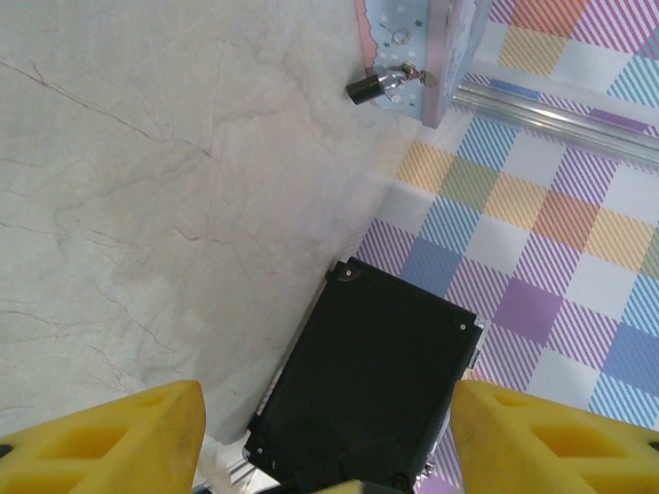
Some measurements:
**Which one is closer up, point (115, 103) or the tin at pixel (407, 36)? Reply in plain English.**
Of the tin at pixel (407, 36) and point (115, 103), the one nearer the lens is point (115, 103).

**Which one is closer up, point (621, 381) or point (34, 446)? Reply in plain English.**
Of point (34, 446) and point (621, 381), the one nearer the lens is point (34, 446).

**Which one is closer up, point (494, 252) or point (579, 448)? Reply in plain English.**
Of point (579, 448) and point (494, 252), the one nearer the lens is point (579, 448).

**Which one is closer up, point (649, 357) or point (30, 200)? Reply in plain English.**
Of point (30, 200) and point (649, 357), the one nearer the lens is point (30, 200).

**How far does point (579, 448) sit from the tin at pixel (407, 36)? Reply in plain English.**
Measured point to point, the tin at pixel (407, 36) and point (579, 448) are 31.2 cm apart.

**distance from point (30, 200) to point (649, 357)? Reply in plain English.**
The segment joining point (30, 200) and point (649, 357) has a length of 80.5 cm.

